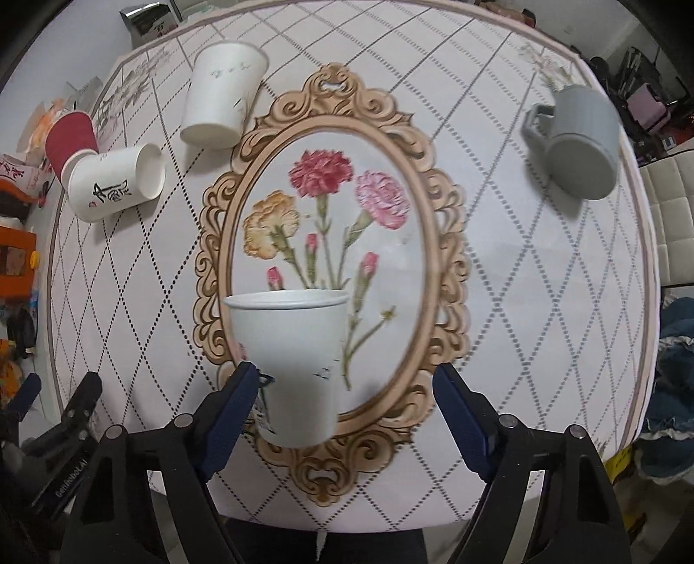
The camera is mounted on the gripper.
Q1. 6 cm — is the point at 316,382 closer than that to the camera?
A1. No.

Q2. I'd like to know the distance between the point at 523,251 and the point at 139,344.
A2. About 35.3 cm.

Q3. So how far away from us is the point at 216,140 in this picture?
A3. About 17.6 cm.

